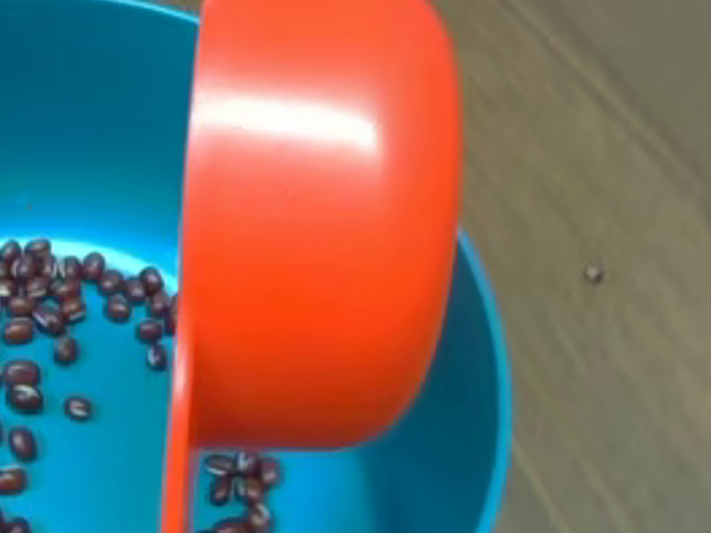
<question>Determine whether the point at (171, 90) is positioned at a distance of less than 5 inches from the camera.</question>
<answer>No</answer>
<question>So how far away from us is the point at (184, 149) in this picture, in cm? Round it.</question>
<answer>The point at (184, 149) sits about 22 centimeters away.</answer>
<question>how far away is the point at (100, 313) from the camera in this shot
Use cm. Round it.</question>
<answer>That's 22 centimeters.</answer>
